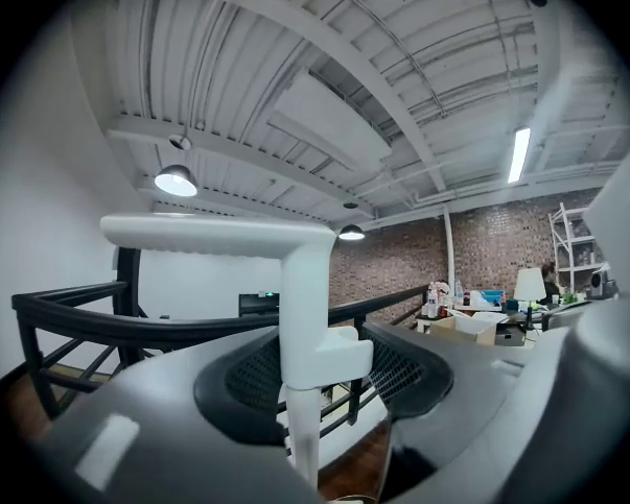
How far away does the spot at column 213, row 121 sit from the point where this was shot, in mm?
1525
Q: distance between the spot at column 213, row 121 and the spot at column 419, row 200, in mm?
3816
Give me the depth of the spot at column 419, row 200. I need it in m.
2.787
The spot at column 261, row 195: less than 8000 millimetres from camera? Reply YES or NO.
YES
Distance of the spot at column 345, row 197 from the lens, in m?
3.375
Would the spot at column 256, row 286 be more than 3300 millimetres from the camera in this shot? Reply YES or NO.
YES
